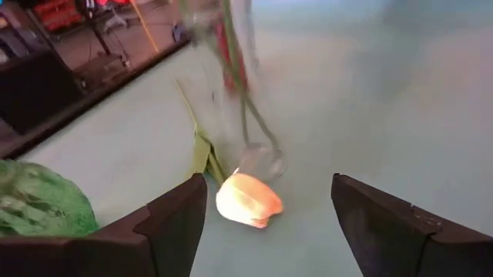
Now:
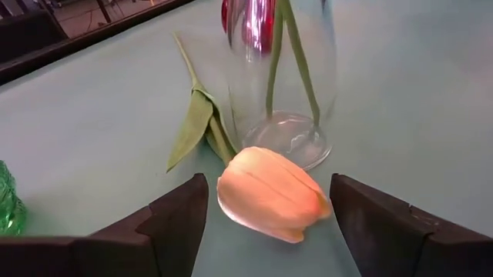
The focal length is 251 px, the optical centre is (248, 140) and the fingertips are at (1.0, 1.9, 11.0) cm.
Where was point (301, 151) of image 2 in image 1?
[266, 170]
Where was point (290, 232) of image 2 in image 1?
[259, 221]
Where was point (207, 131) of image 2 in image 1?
[208, 163]
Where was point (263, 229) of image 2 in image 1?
[243, 221]
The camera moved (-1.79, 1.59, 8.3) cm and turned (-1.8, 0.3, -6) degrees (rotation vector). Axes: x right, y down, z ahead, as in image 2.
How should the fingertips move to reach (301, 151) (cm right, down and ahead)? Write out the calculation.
In image 1: (266, 170)
Lens distortion: small
Corrected for the turn = (266, 170) rotated by (1.8, -0.3, 6) degrees = (262, 164)
Parallax in x = 262 - 301 = -39 px
Pixels from centre = 262 - 248 = 14 px
Depth = (focal length × move right - pixels from centre × move ahead) / parallax = (251 × (-1.79) - 14 × 8.3) / (-39) = (-449.29 - 116.2) / (-39) = -565.49 / (-39) = 14.5 cm
Right of the camera = (x - centre x) × depth / focal length = (301 - 248) × 14.5 / 251 = 3.1 cm
Down from the camera = (y - centre y) × depth / focal length = (151 - 140) × 14.5 / 251 = 0.6 cm
Offset = (right, down, depth) - fingertips = (3.1, 0.6, 14.5) - (1.0, 1.9, 11.0) = (2.1, -1.3, 3.5) cm
Would closing now pinch that exact spot? no
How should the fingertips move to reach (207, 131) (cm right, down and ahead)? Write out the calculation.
In image 1: (208, 163)
Lens distortion: small
Corrected for the turn = (208, 163) rotated by (1.8, -0.3, 6) degrees = (205, 151)
Parallax in y = 151 - 131 = 20 px
Pixels from centre = 151 - 140 = 11 px
Depth = (focal length × move down - pixels from centre × move ahead) / parallax = (251 × 1.59 - 11 × 8.3) / 20 = (399.09 - 91.3) / 20 = 307.79 / 20 = 15.4 cm
Right of the camera = (x - centre x) × depth / focal length = (207 - 248) × 15.4 / 251 = -2.5 cm
Down from the camera = (y - centre y) × depth / focal length = (131 - 140) × 15.4 / 251 = -0.6 cm
Offset = (right, down, depth) - fingertips = (-2.5, -0.6, 15.4) - (1.0, 1.9, 11.0) = (-3.5, -2.5, 4.4) cm
Would closing now pinch that exact spot? no
